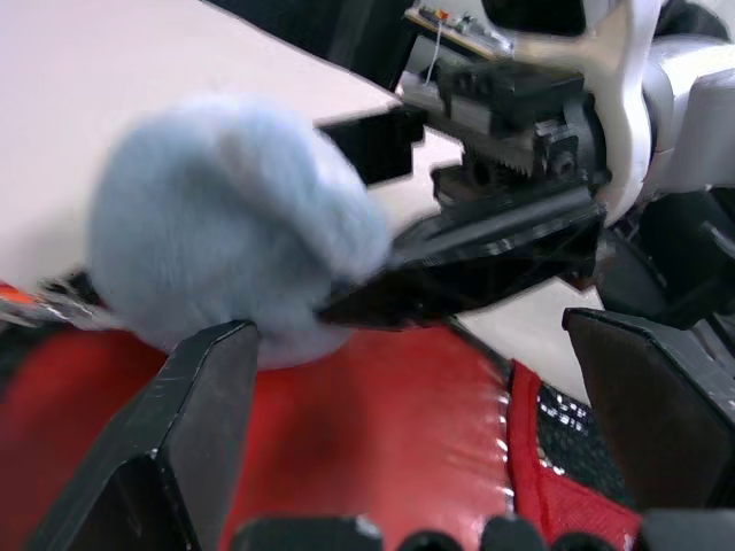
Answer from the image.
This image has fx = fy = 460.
How much farther from the viewer is the spot at [572, 413] than the spot at [13, 326]?
Options: 2.7 in | 3.9 in | 5.7 in | 8.2 in
2.7 in
the camera and the spot at [230, 208] less than 8 in apart?
Options: No | Yes
Yes
Depth comparison between the spot at [401, 373] and the spot at [365, 226]: which is farther?
Options: the spot at [365, 226] | the spot at [401, 373]
the spot at [401, 373]
